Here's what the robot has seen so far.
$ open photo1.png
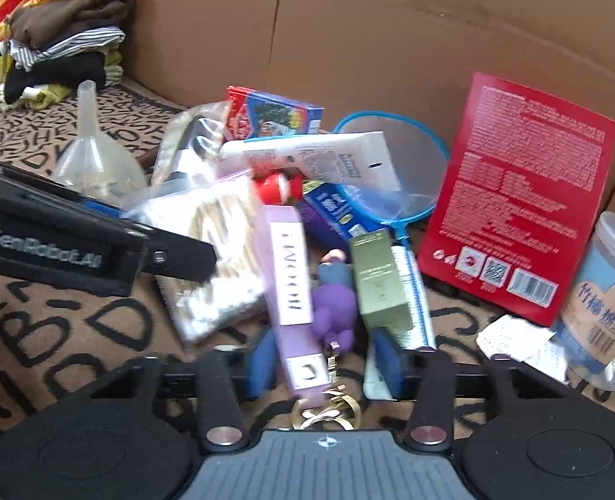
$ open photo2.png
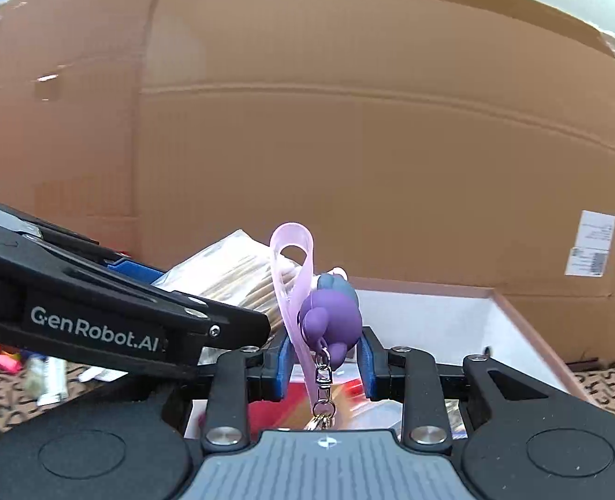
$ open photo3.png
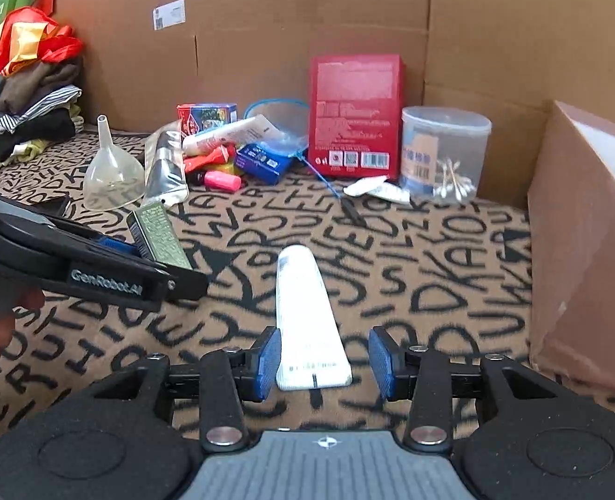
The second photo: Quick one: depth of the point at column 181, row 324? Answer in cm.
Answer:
8.7
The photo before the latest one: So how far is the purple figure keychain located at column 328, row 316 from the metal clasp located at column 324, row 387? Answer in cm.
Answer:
2.5
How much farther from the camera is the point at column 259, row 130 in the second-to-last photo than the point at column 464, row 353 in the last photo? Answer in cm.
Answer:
17.5
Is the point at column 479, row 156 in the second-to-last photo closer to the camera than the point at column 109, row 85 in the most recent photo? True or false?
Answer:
True
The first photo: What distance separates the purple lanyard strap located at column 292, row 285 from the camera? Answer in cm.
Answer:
16.0
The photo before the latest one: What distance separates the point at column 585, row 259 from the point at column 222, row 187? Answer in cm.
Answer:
47.5
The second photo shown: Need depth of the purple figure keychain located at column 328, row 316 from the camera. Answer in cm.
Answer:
12.0
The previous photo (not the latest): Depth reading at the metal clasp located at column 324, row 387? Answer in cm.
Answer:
11.6
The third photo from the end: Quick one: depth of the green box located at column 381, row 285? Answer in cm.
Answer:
16.8
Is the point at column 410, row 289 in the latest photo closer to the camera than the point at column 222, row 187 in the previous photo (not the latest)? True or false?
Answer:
True
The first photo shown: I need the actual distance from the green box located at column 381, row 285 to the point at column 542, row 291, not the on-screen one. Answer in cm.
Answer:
10.6
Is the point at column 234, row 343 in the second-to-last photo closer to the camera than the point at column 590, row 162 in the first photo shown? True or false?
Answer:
True
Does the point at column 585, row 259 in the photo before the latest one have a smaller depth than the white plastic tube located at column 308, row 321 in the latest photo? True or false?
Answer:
False
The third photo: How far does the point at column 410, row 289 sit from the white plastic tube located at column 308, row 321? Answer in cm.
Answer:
7.8
